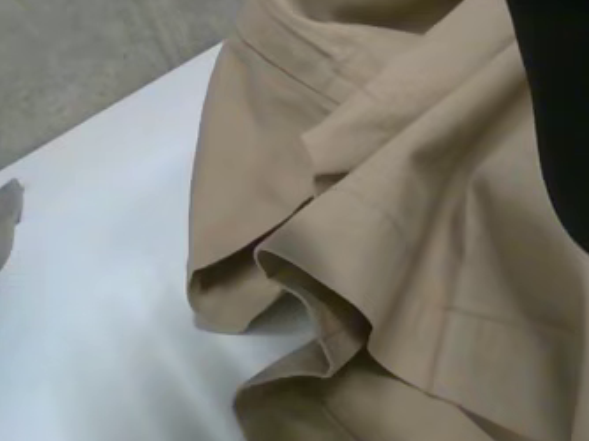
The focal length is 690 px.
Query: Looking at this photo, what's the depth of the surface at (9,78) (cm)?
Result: approx. 65.1 centimeters
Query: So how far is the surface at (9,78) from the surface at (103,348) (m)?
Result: approx. 0.398 meters
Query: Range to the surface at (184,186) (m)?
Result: approx. 0.482 meters
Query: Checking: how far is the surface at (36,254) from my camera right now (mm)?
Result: approx. 469 millimeters
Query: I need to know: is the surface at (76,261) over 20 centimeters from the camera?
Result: yes
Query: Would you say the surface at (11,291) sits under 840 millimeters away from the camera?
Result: yes
